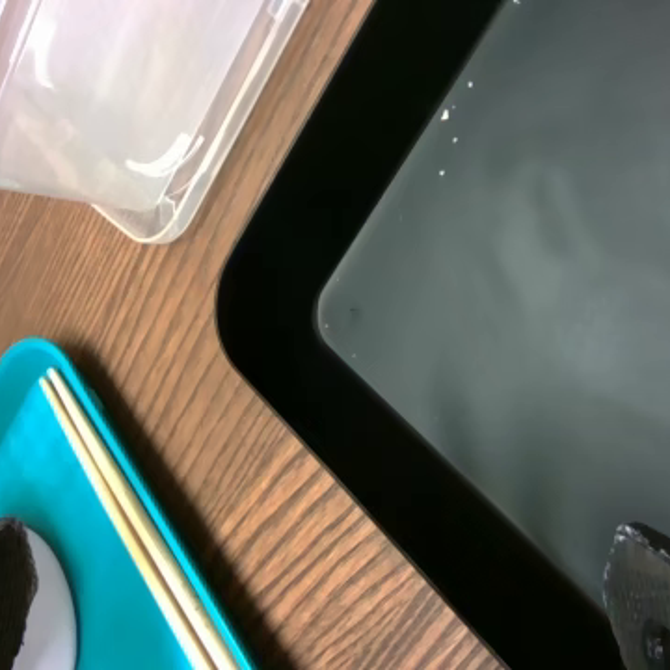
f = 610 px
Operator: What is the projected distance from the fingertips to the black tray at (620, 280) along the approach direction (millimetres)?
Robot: 83 millimetres
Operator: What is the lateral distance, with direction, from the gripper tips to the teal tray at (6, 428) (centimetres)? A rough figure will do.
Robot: Left: 17 centimetres
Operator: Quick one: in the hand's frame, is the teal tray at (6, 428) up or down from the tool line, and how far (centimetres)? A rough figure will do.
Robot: Down: 12 centimetres
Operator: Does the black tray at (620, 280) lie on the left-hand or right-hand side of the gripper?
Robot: Right
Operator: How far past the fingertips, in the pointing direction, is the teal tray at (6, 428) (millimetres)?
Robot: 208 millimetres
